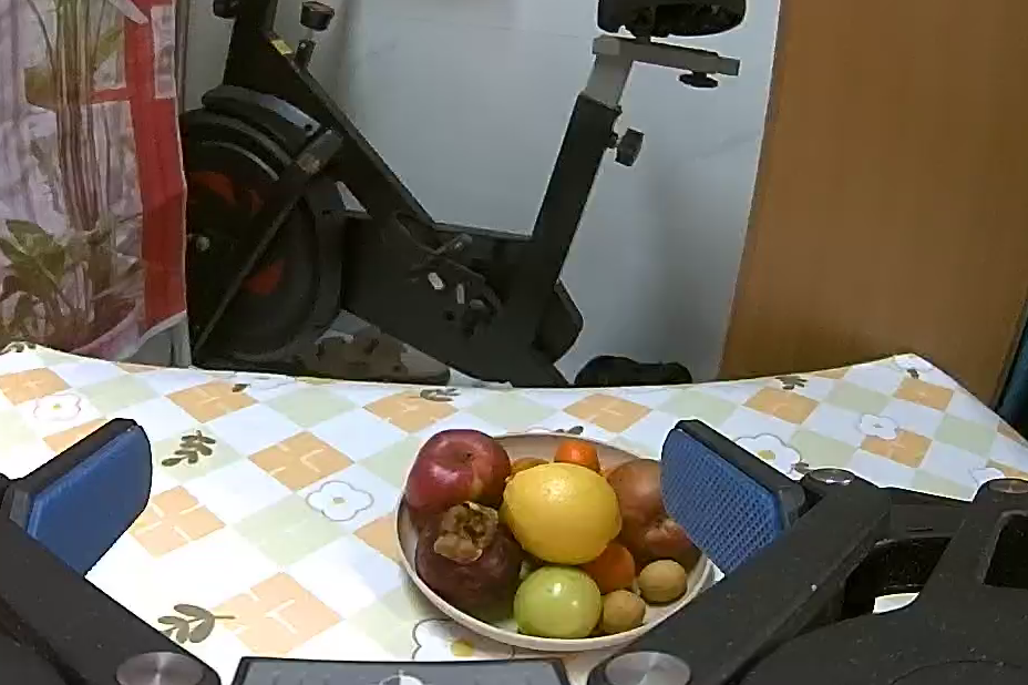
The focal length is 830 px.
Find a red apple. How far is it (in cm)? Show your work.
Position in the image: (464, 466)
Edge pixels: (407, 475), (510, 463)
Apparent size = sqrt((510 - 407)^2 + (475 - 463)^2) = 104 px
Actual size ≈ 5.8 cm
Distance = focal length * actual size / apparent size = 830 * 5.8 / 104 = 46.3 cm
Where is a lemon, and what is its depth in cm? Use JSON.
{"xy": [563, 511], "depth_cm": 38.3}
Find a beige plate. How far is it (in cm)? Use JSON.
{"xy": [520, 641], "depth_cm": 36.0}
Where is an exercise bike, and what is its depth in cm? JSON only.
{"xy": [280, 251], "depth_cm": 130.0}
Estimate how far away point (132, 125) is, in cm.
108.4
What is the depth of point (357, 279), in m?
1.325
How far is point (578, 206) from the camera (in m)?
1.089
